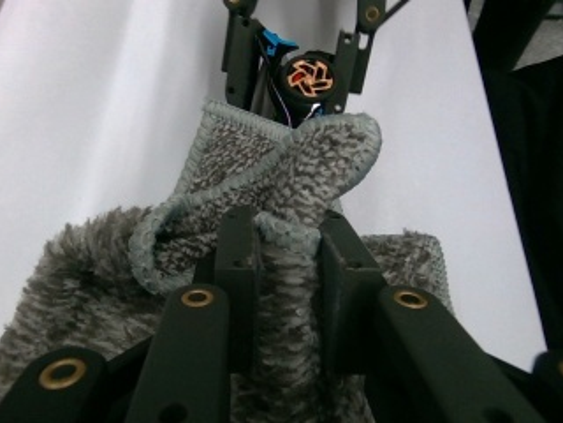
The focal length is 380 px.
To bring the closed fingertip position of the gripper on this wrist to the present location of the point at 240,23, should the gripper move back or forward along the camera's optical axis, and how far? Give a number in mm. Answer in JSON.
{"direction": "forward", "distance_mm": 35}

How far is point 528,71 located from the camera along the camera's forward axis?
0.395m

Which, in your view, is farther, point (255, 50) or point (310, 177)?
point (255, 50)

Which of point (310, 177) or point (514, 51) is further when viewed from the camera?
point (514, 51)

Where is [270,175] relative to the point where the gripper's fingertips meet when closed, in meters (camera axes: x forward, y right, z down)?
(0.001, -0.003, -0.018)

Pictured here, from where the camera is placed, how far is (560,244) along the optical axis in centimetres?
25.8

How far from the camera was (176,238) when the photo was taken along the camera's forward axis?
108 mm

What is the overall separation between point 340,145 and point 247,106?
7.7 cm

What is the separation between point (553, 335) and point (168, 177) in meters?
0.257

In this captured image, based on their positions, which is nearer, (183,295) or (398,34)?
(183,295)

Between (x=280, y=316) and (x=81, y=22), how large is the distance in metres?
0.240

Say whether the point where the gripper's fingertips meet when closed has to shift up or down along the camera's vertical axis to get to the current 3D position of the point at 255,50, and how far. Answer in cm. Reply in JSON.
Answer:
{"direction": "up", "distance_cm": 7.6}

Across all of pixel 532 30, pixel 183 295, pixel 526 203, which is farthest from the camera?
pixel 532 30

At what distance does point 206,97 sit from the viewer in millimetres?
216

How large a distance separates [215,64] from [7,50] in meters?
0.130

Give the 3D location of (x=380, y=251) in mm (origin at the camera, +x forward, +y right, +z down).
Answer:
(104, 26, 10)

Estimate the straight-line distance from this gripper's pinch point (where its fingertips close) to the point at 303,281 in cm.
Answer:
2.5

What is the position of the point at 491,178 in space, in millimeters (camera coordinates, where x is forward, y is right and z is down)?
(208, 108, -17)

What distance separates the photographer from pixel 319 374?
8.5 centimetres

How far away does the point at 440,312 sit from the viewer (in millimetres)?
70

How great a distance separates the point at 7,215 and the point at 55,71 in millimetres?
93

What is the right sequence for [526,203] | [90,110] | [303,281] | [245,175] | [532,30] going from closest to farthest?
[303,281], [245,175], [90,110], [526,203], [532,30]

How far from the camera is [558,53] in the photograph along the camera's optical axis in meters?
1.107

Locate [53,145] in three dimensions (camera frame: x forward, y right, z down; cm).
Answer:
(19.9, -12.6, -3.6)

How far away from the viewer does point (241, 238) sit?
0.087 meters

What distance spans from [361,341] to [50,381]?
0.186ft

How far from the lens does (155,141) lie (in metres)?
0.204
